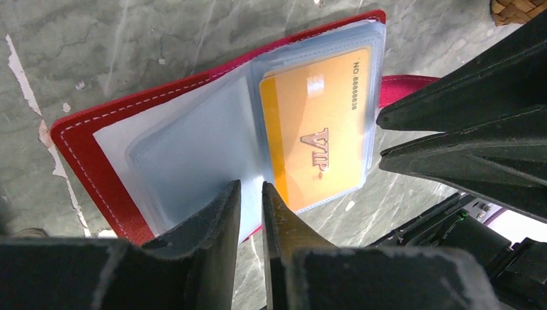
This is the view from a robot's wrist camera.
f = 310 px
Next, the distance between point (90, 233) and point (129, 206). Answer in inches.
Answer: roughly 1.0 in
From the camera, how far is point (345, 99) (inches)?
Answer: roughly 5.8 in
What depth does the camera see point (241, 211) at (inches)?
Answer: roughly 6.2 in
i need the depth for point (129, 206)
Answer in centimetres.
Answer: roughly 12.2 cm
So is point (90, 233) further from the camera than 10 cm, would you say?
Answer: yes
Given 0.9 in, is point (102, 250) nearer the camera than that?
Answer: no
